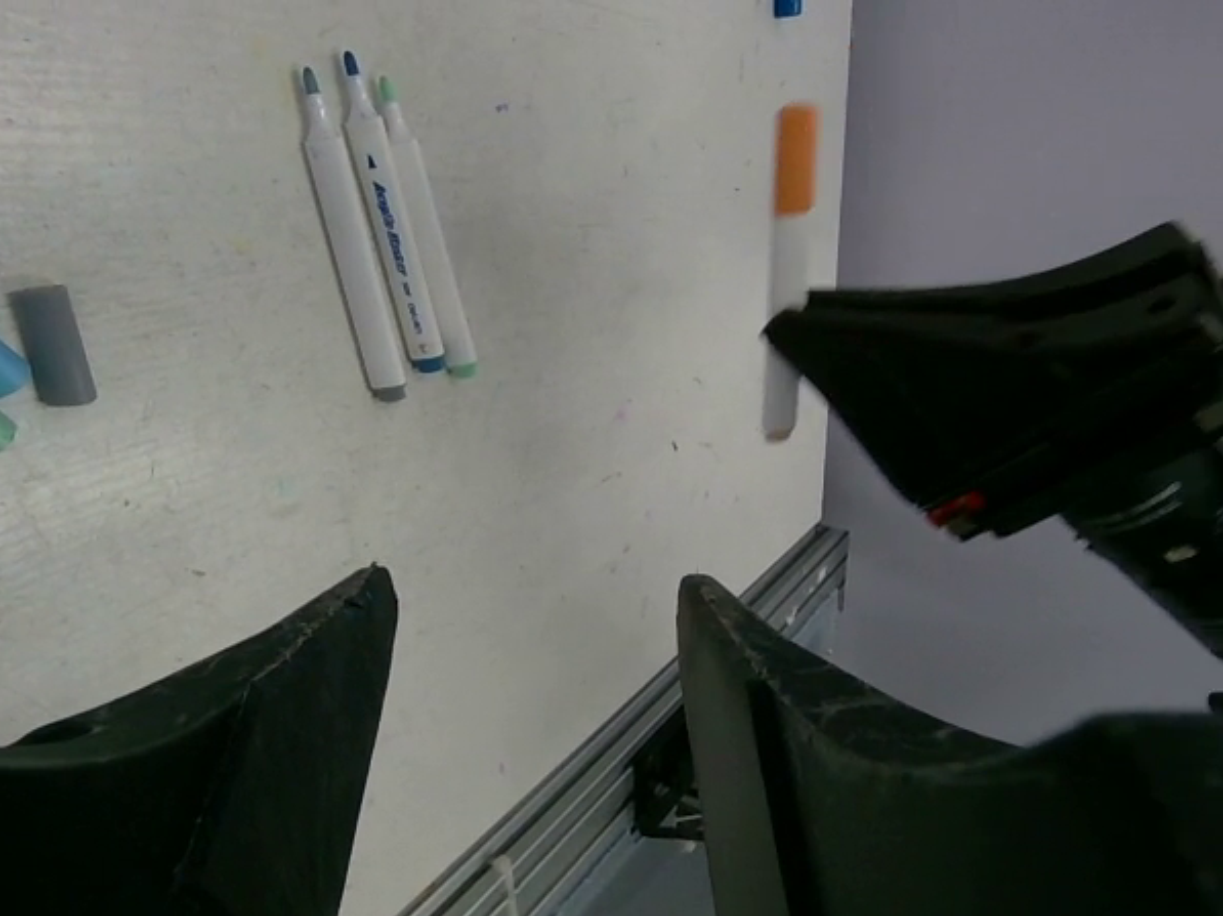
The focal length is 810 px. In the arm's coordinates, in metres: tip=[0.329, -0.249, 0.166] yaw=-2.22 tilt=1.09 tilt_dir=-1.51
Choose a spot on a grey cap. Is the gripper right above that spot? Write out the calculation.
Grey cap: pixel (41, 308)
Going straight down, the gripper lands at: (121, 479)
Gap right in the picture ≈ -0.016 m
Gap up in the picture ≈ 0.049 m
Picture right, in the arm's axes = (cos(yaw), sin(yaw)) = (cos(-2.22), sin(-2.22)) = (-0.605, -0.797)
Picture up, in the arm's axes = (-sin(yaw), cos(yaw)) = (0.797, -0.605)
Move = gap right * picture right + gap up * picture up = -0.016 * (-0.605, -0.797) + 0.049 * (0.797, -0.605) = (0.049, -0.017) m
Goal = tip + move = (0.329, -0.249) + (0.049, -0.017) = (0.378, -0.266) m
Length of the move = sqrt(0.049^2 + (-0.017)^2) = 0.052 m
Lined up (within 0.02 m)? 0.052 >= 0.02, so no
